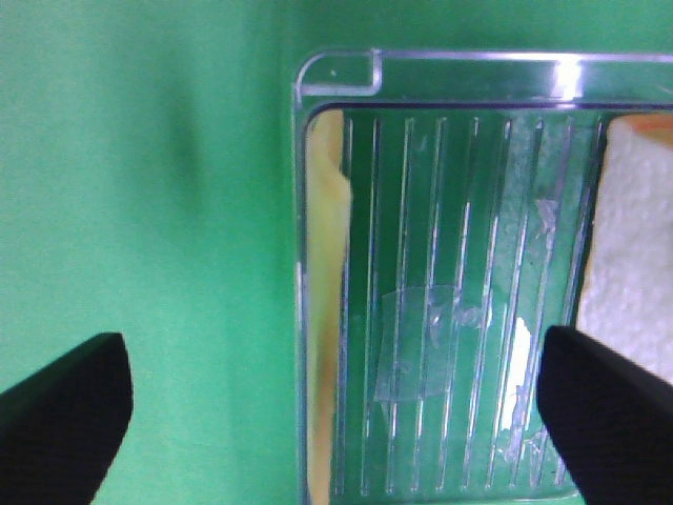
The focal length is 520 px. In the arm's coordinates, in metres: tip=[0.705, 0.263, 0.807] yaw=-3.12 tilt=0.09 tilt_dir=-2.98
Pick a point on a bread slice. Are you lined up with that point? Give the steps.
Bread slice: pixel (625, 312)
Going straight down, the gripper lands at: (331, 349)
Offset right in the image ≈ 0.100 m
Offset up in the image ≈ -0.011 m, after correcting for the viewing angle (in raw pixels, the point is above the landing spot)
Image right, in the arm's axes = (cos(yaw), sin(yaw)) = (cos(-3.12), sin(-3.12)) = (-1.000, -0.022)
Image up, in the arm's axes = (-sin(yaw), cos(yaw)) = (0.022, -1.000)
Move = offset right × image right + offset up × image up = 0.100 × (-1.000, -0.022) + (-0.011) × (0.022, -1.000) = (-0.100, 0.009) m
Target = tip + move = (0.705, 0.263) + (-0.100, 0.009) = (0.605, 0.272) m
Distance to move = √((-0.100)² + 0.009²) = 0.100 m
Lined up (within 0.02 m)? 0.100 ≥ 0.02, so no
